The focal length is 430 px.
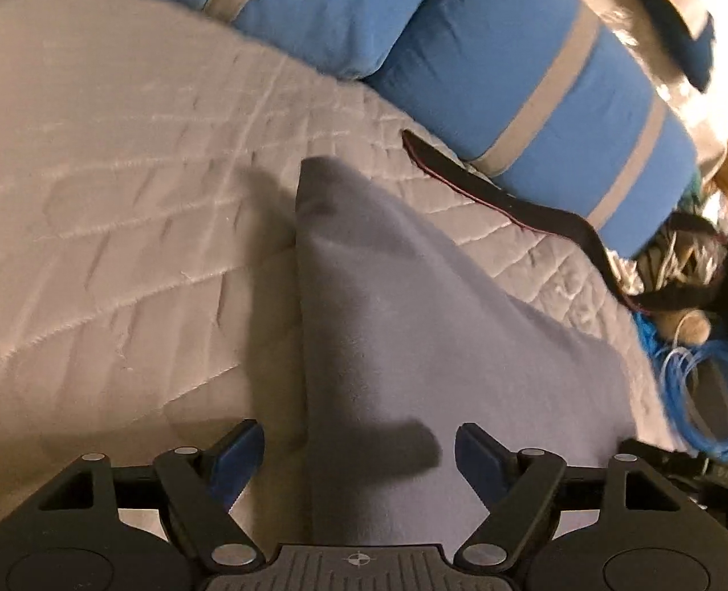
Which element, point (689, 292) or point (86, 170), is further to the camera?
point (689, 292)

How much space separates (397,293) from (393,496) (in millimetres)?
90

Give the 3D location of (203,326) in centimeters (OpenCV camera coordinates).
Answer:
(-6.8, 1.2, 17.2)

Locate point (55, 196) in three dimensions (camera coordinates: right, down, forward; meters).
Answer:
(-0.146, -0.051, 0.159)

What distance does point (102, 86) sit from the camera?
0.23m

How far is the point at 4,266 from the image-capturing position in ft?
0.41

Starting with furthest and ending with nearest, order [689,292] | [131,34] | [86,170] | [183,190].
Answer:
[689,292]
[131,34]
[183,190]
[86,170]

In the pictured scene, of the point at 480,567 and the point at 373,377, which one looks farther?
the point at 373,377

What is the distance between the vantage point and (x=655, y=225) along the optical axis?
648 millimetres

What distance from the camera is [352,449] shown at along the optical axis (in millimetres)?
138

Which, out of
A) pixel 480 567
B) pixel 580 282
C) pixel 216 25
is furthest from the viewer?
pixel 580 282

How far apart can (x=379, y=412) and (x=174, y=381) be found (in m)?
0.08

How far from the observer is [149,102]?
0.803 ft

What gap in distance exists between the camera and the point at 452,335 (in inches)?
7.67

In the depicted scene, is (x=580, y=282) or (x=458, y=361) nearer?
(x=458, y=361)

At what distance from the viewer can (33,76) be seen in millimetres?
193

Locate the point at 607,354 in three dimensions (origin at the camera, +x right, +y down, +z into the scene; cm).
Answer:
(20.1, 4.4, 30.5)

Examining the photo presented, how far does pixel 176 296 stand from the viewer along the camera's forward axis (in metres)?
0.17

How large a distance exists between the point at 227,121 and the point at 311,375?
0.21 metres

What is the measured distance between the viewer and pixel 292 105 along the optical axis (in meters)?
0.34

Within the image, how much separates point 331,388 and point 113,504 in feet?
0.31

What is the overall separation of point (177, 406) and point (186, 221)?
9.9cm

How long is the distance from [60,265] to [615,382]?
0.37 metres
